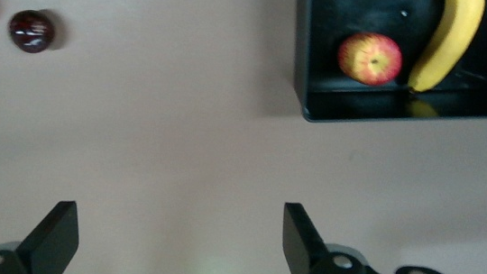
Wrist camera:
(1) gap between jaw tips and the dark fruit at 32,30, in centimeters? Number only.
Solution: 40.8
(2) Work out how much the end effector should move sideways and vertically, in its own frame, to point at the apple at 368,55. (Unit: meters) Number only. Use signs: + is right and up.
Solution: [+0.222, +0.080]
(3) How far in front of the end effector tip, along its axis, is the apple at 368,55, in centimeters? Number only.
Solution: 28.9
